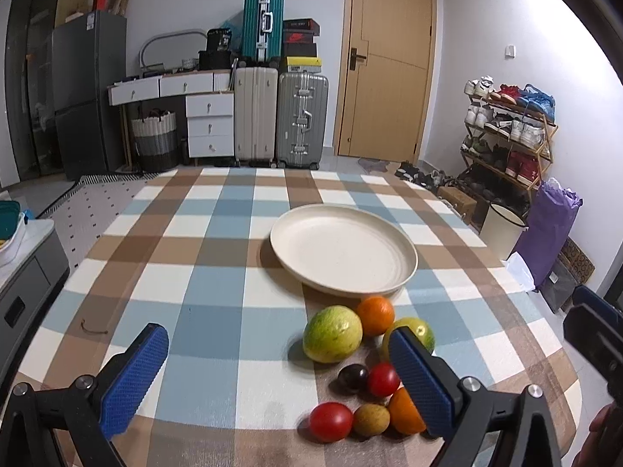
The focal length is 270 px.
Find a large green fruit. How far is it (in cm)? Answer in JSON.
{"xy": [331, 338], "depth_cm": 19.4}
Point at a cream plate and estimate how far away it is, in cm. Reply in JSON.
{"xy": [341, 250], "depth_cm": 35.4}
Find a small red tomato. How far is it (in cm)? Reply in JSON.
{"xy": [329, 419], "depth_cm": 15.3}
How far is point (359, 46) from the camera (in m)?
1.724
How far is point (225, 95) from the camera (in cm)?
157.1
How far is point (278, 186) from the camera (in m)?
0.534
